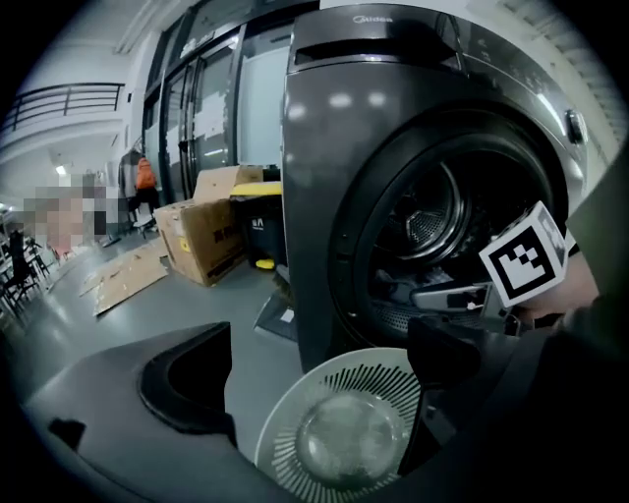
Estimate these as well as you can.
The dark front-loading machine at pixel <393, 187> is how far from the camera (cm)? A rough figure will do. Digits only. 15
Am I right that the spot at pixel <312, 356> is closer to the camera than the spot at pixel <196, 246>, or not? Yes
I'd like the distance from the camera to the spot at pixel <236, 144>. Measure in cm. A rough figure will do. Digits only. 118
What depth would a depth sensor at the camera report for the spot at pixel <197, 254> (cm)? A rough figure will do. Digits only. 68
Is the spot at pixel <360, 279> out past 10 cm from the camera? Yes
